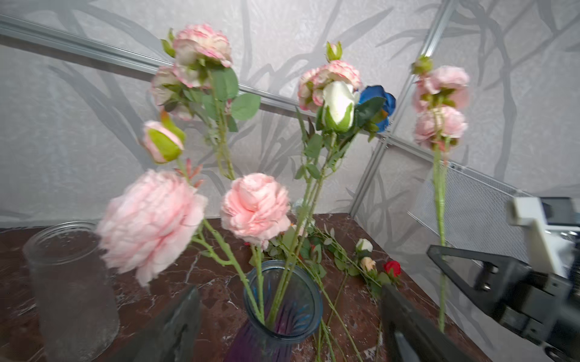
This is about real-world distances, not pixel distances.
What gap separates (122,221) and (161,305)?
1.250 feet

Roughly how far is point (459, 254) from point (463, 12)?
79.2 cm

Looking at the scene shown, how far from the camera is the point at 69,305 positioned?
259 mm

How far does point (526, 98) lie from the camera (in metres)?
0.527

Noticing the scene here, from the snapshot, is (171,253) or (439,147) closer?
(171,253)

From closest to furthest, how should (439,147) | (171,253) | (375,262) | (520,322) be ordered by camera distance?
(171,253), (520,322), (439,147), (375,262)

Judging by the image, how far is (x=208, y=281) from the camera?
0.477m

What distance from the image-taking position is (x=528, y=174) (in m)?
0.518

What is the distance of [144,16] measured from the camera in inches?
16.46

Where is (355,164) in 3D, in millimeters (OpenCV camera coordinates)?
(287, -65, 878)

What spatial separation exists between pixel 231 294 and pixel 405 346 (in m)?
0.467

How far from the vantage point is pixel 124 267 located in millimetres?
128

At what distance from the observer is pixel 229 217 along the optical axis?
0.655 feet

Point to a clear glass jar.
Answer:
(72, 282)

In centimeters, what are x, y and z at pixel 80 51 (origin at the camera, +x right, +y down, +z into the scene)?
(-39.9, -23.1, 38.7)

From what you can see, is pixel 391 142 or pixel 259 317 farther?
pixel 391 142

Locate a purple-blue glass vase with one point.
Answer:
(282, 307)

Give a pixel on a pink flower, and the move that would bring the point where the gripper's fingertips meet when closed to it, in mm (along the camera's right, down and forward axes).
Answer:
(436, 124), offset (236, -134, 230)

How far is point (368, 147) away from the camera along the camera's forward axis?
2.833 ft

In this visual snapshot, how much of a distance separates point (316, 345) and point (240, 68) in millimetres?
636
